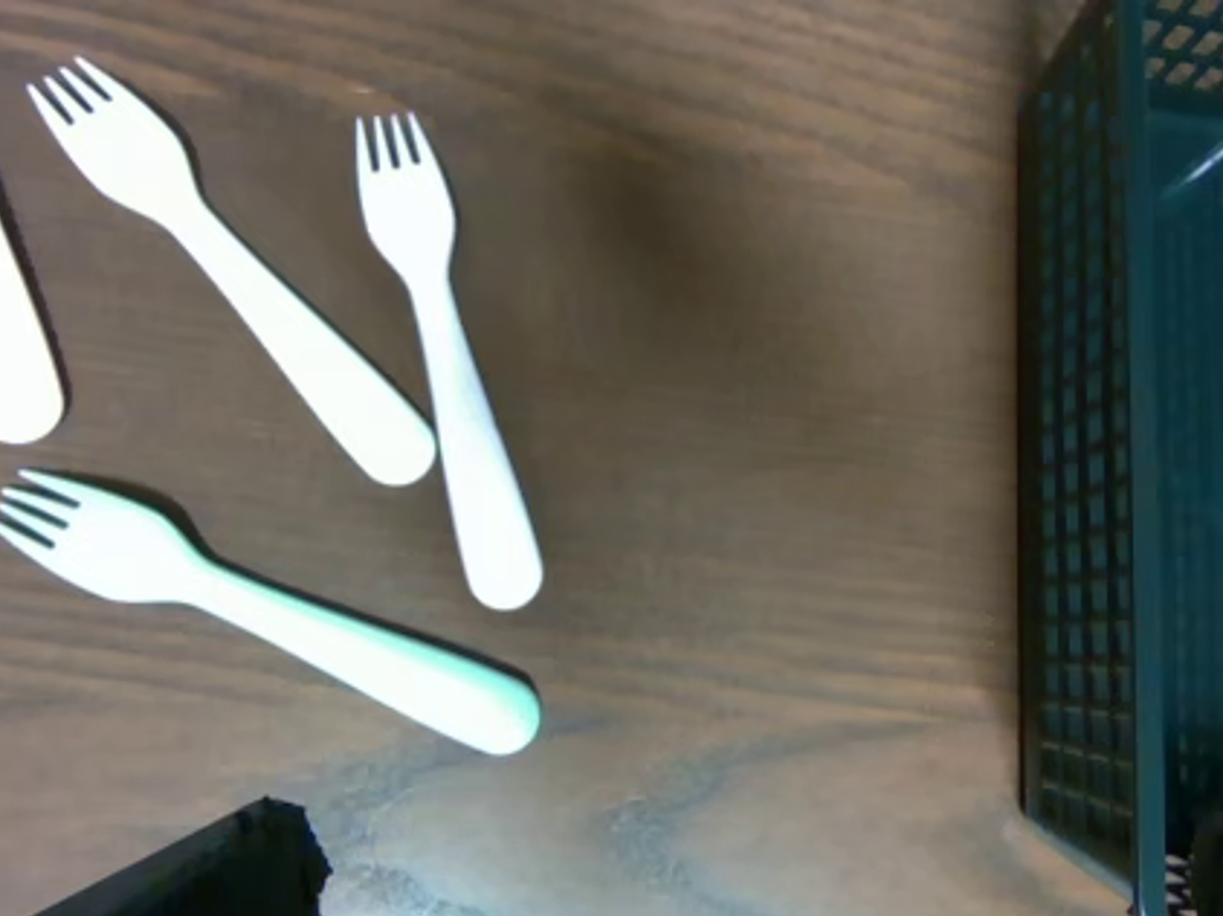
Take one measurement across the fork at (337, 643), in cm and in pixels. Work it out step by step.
Actual size ≈ 15.8 cm
Opposite edges: (1, 499), (534, 727)
Size in the image = √((534 − 1)² + (727 − 499)²) = 580 px
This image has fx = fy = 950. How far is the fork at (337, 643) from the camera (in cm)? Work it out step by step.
Distance from the camera = focal length × actual size / size in the image = 950 × 15.8 / 580 = 25.9 cm
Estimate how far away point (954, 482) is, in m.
0.315
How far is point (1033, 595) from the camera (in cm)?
30.1
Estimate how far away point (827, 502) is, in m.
0.305
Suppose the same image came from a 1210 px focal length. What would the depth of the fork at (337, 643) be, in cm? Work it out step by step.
Distance from the camera = focal length × actual size / size in the image = 1210 × 15.8 / 580 = 33.0 cm
